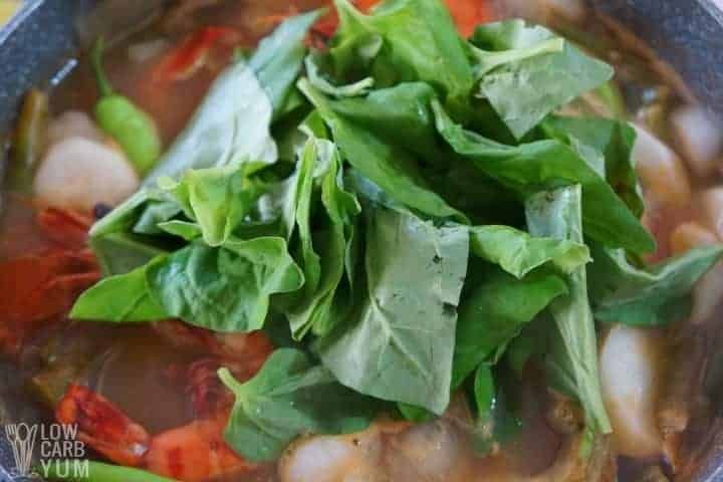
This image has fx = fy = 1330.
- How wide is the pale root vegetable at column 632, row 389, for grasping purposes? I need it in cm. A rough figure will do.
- Just about 2 cm.
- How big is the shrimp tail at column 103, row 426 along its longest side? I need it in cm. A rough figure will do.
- close to 4 cm
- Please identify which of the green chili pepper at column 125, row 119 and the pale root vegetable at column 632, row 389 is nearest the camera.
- The nearer one is the pale root vegetable.
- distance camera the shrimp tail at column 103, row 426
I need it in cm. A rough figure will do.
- It's 47 cm away.
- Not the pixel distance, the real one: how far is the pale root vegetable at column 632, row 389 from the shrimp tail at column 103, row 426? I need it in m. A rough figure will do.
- Roughly 0.19 m.
